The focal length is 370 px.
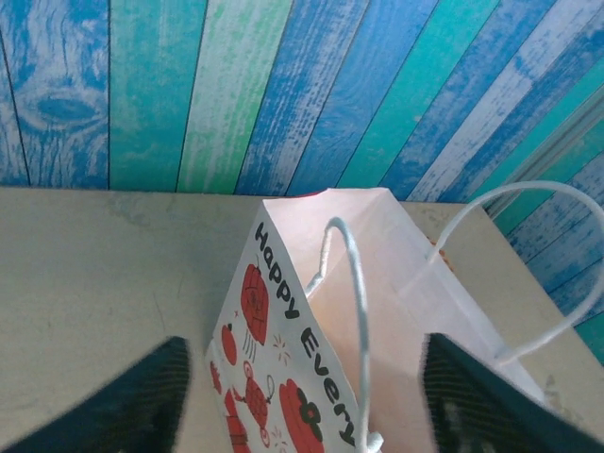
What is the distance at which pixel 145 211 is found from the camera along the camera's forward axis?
0.519m

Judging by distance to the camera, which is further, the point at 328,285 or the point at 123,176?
the point at 123,176

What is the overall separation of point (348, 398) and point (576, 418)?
0.594 m

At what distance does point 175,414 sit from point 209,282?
0.410 m

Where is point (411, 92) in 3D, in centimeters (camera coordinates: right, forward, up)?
(17.2, 58.2, 21.2)

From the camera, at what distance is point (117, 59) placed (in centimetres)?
41.4

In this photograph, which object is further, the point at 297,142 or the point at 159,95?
the point at 297,142

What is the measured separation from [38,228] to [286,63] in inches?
14.67

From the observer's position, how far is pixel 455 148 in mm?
720

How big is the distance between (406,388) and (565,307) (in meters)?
0.672

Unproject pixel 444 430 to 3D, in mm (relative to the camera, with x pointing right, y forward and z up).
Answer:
(32, 82, -46)

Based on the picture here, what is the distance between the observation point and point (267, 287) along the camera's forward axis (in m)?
0.238

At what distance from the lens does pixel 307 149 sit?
0.606m

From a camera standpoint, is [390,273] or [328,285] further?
[328,285]

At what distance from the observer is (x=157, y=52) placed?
0.421 metres

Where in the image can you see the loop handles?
[362, 315]

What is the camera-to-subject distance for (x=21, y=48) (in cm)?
37.7

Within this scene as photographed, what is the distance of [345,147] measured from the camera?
629 mm
